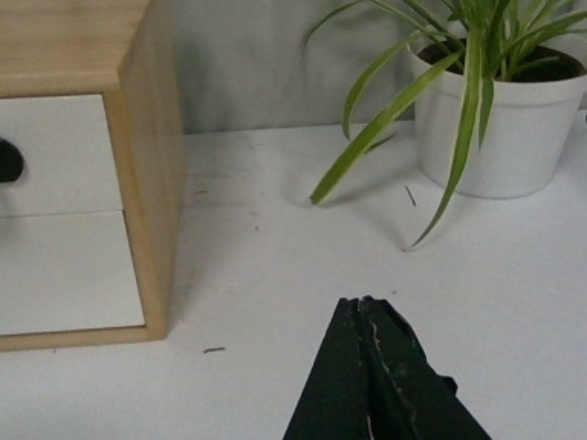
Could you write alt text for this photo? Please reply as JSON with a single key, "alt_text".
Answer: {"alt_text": "A black gripper over a white surface, with a wooden cabinet with white fronts on the left and a green leafy plant in a white pot at the upper right."}
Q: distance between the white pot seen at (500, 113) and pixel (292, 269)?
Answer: approx. 24.9 cm
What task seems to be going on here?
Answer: No clear task is under way, as the closed gripper is just hovering over an empty stretch of the white surface.
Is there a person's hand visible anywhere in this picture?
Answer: No, there is no hand in view.
